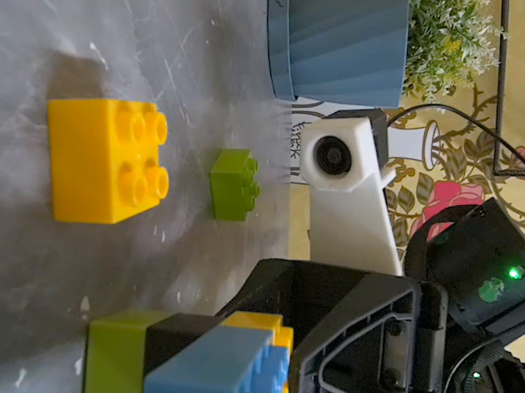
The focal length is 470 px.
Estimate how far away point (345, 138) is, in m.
0.197
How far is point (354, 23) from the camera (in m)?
0.425
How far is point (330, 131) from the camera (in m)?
0.199
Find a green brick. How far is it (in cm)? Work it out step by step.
Pixel: (233, 171)
Edge pixels: (234, 149), (234, 220)
Apparent size = 220 - 149 = 71 px
Actual size: about 4.1 cm
Distance = focal length * actual size / apparent size = 470 * 4.1 / 71 = 27.1 cm
